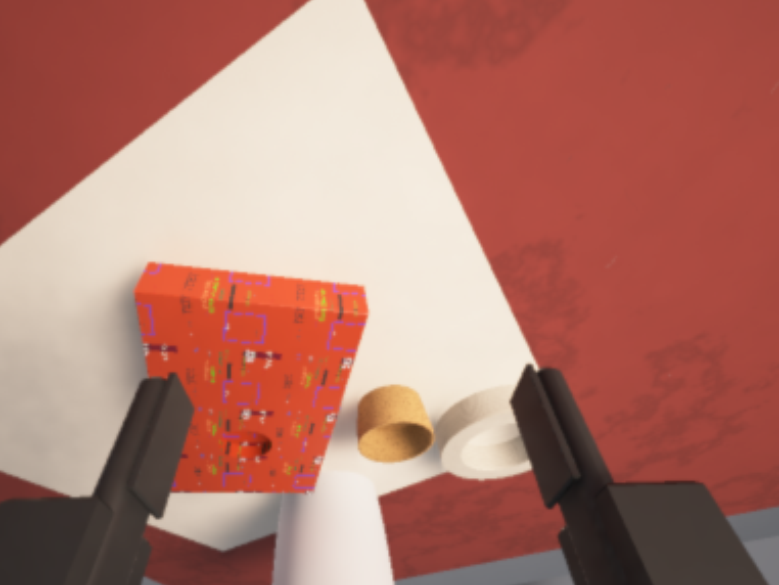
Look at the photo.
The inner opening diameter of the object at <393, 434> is 55 mm.
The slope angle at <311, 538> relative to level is 87°.
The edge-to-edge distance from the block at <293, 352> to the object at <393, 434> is 19 mm.
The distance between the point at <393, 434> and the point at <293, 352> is 142 mm.
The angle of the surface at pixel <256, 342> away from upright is 90°.
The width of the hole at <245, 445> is 39 mm.
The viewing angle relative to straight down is 41°.
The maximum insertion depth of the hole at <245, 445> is 10 mm.
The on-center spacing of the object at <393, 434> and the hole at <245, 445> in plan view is 112 mm.
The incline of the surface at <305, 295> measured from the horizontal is 90°.
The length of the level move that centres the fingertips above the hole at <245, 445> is 205 mm.
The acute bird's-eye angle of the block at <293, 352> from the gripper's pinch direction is 77°.
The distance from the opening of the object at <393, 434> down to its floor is 27 mm.
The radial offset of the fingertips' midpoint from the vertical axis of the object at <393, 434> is 196 mm.
